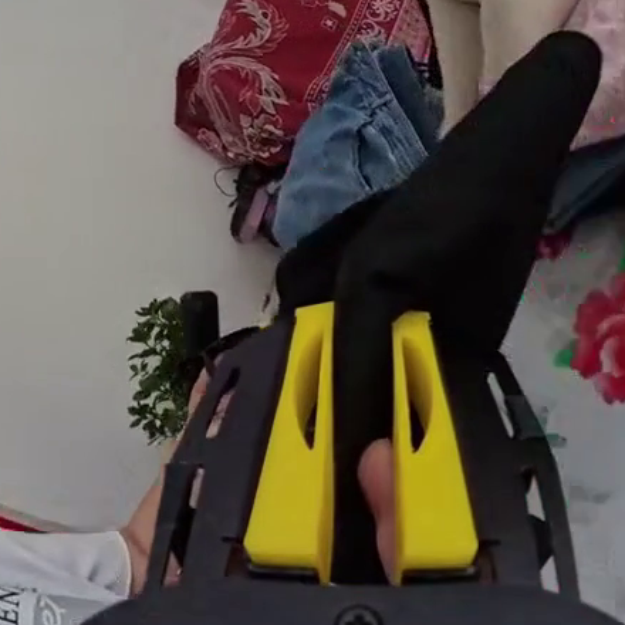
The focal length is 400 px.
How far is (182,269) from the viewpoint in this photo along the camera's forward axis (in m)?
1.607

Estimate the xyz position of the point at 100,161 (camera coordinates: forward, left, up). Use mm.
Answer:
(1431, 869, 608)

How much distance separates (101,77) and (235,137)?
724mm

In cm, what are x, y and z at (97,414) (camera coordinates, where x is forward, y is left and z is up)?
(140.2, 84.3, -38.8)

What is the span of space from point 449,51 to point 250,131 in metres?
0.920

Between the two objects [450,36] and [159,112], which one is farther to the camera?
[159,112]

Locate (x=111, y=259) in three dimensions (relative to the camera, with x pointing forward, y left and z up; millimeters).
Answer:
(1461, 796, 209)

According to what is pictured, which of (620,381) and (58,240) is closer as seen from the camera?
(620,381)

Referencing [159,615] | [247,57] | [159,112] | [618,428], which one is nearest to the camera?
[159,615]

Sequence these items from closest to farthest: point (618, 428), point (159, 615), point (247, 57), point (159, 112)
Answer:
point (159, 615) → point (618, 428) → point (247, 57) → point (159, 112)

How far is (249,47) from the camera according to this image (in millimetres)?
1165

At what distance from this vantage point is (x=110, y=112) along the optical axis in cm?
143.9

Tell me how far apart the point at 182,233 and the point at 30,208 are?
0.629 meters

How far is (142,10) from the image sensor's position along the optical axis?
146.6cm

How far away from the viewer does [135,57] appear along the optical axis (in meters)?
1.472

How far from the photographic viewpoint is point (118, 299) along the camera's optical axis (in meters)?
1.474

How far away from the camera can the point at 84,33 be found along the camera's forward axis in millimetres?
1347

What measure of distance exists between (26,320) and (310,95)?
4.203 feet

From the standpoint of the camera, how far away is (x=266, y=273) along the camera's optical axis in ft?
5.833

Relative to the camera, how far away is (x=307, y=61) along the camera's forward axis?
117.3cm

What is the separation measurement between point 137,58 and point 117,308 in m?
1.102

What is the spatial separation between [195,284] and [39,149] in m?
0.859

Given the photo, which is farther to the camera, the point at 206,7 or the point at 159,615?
the point at 206,7
